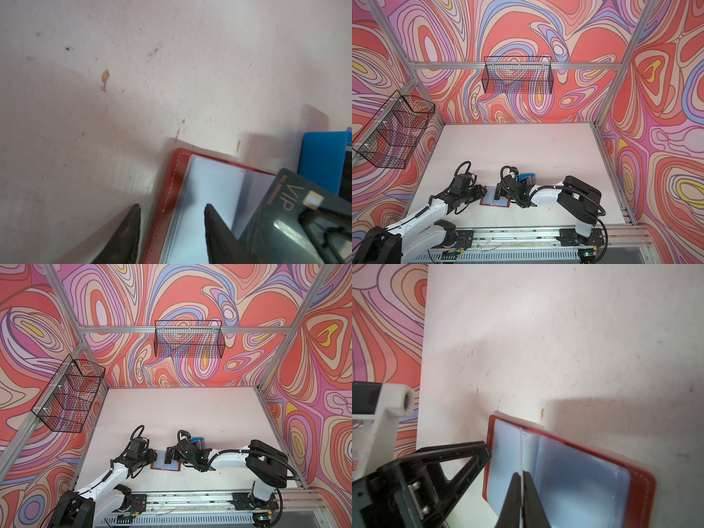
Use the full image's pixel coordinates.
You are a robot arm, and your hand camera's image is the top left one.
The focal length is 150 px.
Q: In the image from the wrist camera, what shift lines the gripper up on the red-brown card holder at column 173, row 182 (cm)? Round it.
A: Move 0 cm to the right and 1 cm up.
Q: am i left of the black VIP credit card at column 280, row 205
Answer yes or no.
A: Yes
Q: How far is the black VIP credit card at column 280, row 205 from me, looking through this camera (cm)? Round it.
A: It's 11 cm away.
